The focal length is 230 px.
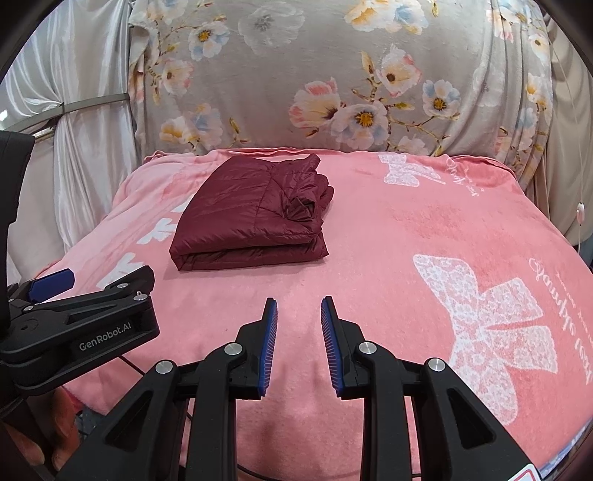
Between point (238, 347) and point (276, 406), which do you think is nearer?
point (238, 347)

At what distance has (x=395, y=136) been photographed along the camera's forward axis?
733 mm

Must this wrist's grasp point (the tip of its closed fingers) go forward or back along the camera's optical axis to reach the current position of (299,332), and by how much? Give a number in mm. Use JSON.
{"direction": "forward", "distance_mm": 115}

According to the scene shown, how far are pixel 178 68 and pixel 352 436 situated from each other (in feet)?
3.479

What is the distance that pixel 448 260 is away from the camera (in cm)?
31.5

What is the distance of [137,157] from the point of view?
0.732 m

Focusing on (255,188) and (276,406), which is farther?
(255,188)

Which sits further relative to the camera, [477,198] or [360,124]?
[360,124]

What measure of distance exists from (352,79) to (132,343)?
0.814 meters

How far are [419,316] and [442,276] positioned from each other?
9.1 centimetres

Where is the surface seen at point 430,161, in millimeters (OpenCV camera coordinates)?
(489, -322, 706)

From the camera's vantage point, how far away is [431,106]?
603mm

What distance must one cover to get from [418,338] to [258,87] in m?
0.806

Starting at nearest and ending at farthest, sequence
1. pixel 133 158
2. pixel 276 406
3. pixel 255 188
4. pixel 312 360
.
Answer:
1. pixel 276 406
2. pixel 312 360
3. pixel 255 188
4. pixel 133 158

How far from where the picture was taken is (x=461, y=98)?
1.760 feet

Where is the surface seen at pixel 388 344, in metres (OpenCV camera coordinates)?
(0.098, 0.104, 0.219)

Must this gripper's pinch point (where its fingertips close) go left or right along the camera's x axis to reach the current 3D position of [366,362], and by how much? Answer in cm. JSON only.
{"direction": "right", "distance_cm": 2.3}

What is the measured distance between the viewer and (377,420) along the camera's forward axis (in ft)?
0.150

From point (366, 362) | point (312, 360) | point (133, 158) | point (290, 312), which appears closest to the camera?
point (366, 362)

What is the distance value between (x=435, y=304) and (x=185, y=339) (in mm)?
318

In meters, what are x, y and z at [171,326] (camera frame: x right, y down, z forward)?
(-0.166, 0.103, 0.255)

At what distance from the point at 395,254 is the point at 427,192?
1.016 feet

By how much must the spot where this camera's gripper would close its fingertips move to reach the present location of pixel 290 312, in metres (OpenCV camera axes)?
(-0.011, 0.041, 0.140)

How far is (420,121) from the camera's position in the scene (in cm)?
65.9

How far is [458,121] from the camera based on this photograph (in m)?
0.598

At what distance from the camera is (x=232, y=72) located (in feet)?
1.932

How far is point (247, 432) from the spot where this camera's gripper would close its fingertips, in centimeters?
13.9
